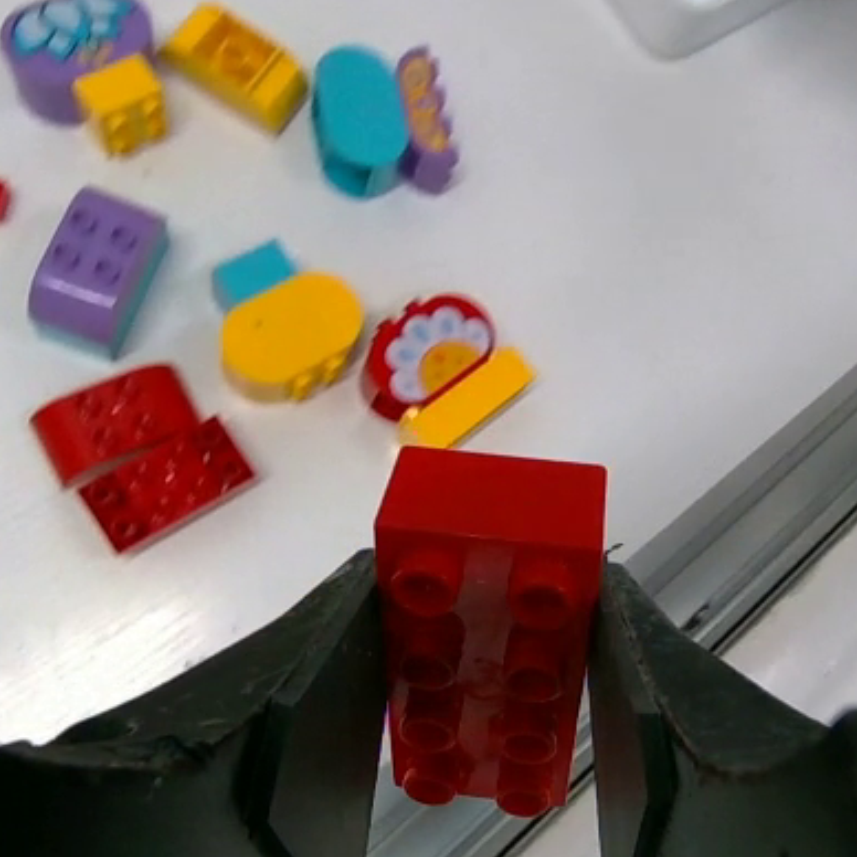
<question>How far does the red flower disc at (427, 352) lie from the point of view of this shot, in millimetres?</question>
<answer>about 387mm</answer>
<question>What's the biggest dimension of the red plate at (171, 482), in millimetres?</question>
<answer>about 61mm</answer>
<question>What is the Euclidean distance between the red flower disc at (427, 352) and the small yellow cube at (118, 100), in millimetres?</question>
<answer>about 168mm</answer>
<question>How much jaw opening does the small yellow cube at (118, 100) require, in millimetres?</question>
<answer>about 35mm</answer>
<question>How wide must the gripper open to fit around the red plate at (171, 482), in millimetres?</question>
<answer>about 32mm</answer>
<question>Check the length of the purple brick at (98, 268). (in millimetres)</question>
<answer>about 63mm</answer>
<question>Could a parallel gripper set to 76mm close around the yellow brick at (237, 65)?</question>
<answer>yes</answer>
